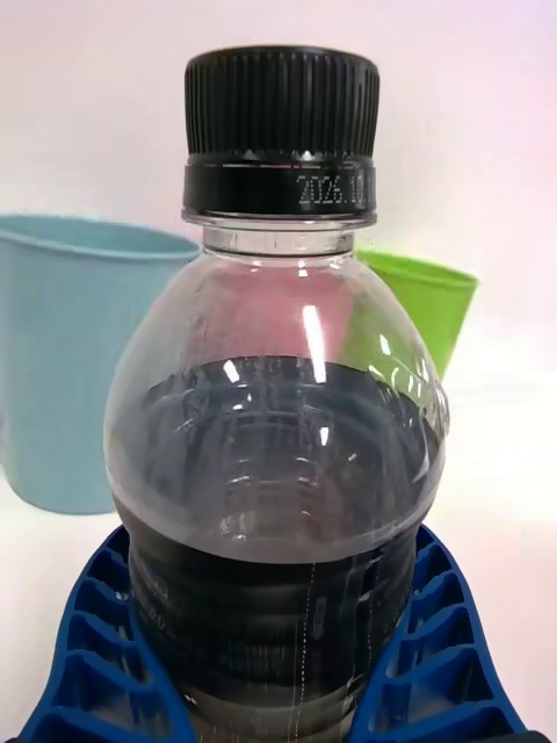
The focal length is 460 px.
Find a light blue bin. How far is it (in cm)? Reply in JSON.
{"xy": [66, 308], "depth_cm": 31.7}
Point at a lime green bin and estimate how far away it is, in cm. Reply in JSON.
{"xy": [438, 303], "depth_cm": 46.6}
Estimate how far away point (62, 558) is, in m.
0.350
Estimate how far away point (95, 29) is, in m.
0.387
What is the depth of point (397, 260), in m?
0.598
